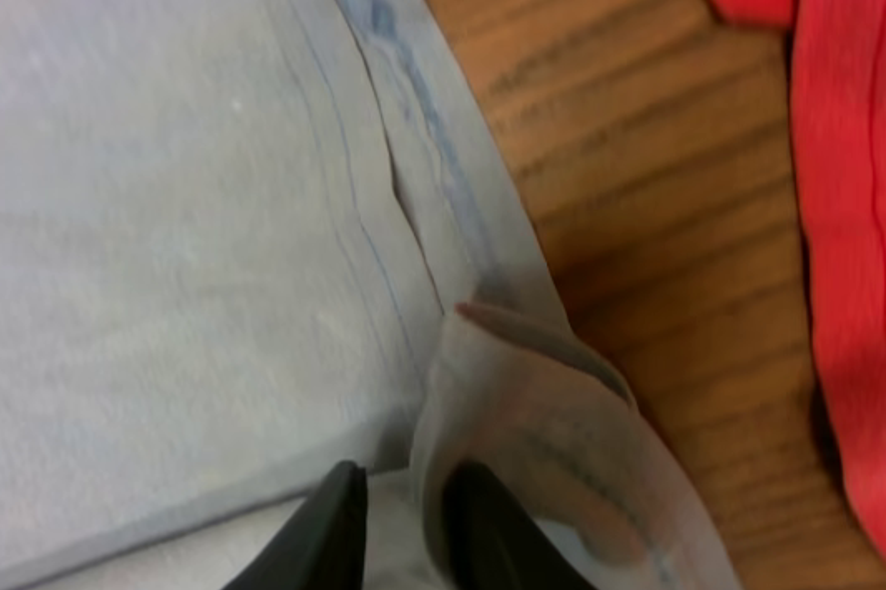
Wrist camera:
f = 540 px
Input: How far left/right must the TCP travel to sit in line with the red garment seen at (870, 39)?
Output: right 79 millimeters
Input: Along the gripper's pointing direction, would the red garment lie beyond a 60 millimeters advance?
Output: no
Input: Homework: in the wrist camera image, how far above or below the gripper axis is the red garment?
Output: up 73 millimeters
